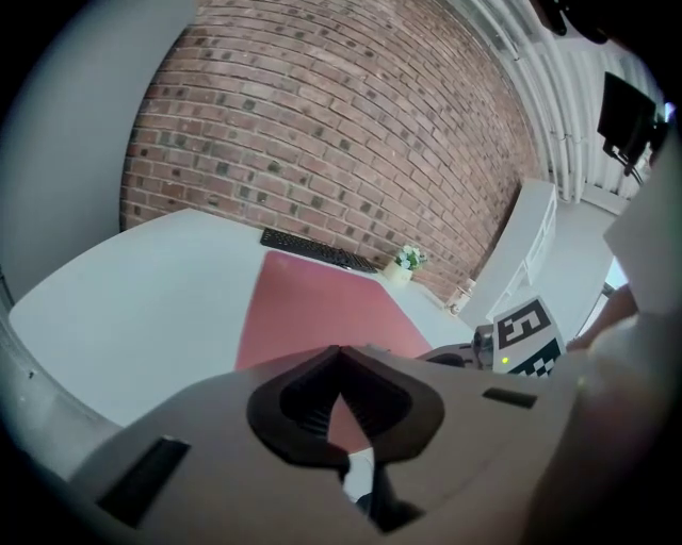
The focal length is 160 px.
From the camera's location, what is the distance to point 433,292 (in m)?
1.06

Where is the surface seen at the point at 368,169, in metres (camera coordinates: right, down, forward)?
(0.114, -0.387, 0.564)

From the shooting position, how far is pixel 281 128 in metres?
0.42

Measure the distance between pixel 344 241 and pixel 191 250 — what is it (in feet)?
1.78

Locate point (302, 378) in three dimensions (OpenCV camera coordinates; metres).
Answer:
(-0.018, 0.053, 0.067)

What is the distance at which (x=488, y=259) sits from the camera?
1.02 m

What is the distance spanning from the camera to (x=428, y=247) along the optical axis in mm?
844

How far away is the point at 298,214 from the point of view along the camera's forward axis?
58.0 centimetres

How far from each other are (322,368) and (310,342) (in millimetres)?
152

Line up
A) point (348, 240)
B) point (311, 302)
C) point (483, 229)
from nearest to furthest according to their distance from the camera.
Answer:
point (311, 302) < point (348, 240) < point (483, 229)

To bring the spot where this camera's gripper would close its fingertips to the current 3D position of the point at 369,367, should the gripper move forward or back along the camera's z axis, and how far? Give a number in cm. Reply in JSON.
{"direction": "back", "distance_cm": 3.4}

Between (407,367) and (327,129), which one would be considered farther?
(327,129)

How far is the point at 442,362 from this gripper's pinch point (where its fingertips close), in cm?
15.1

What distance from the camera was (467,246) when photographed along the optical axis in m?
0.95

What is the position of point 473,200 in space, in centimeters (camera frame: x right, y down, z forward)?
(83.0, -42.1, 77.5)

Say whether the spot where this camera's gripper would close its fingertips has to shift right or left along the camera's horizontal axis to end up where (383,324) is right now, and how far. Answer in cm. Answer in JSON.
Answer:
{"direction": "right", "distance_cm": 9.3}

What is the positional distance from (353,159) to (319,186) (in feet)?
0.55

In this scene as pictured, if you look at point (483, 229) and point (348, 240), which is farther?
point (483, 229)

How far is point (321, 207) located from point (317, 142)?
0.24m

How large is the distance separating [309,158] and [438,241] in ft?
2.62

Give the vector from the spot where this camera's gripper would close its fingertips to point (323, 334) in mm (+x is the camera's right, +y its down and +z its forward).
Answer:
(-33, 54, 138)

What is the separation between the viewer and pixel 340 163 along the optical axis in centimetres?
52.8

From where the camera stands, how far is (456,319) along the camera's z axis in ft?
2.02

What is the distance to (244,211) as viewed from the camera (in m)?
0.52

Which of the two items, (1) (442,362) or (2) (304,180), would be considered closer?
(1) (442,362)

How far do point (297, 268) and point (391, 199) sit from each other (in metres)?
0.51

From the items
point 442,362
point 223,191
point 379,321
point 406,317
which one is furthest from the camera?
point 223,191
